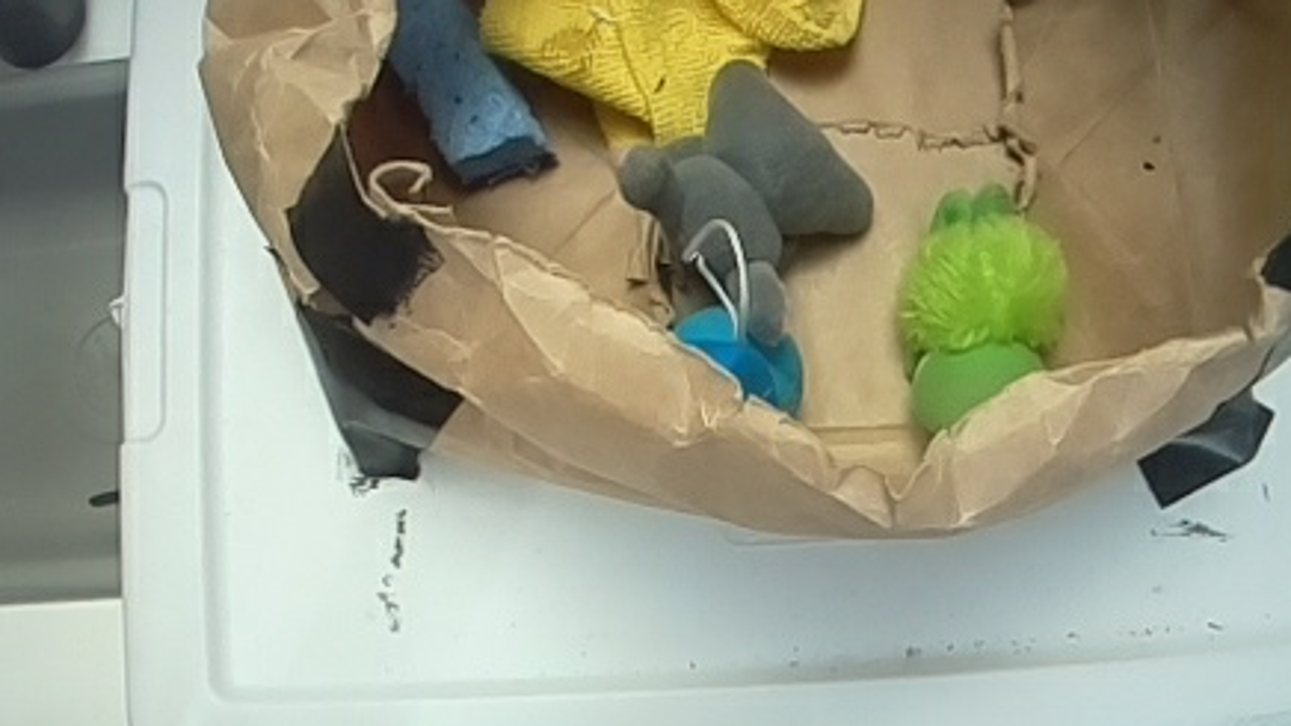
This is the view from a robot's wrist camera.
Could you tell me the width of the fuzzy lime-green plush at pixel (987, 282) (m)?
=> It measures about 0.040 m.
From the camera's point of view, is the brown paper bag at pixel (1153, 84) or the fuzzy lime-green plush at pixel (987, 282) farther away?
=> That's the brown paper bag.
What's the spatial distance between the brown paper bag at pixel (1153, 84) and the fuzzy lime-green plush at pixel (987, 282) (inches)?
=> That's roughly 4.1 in.
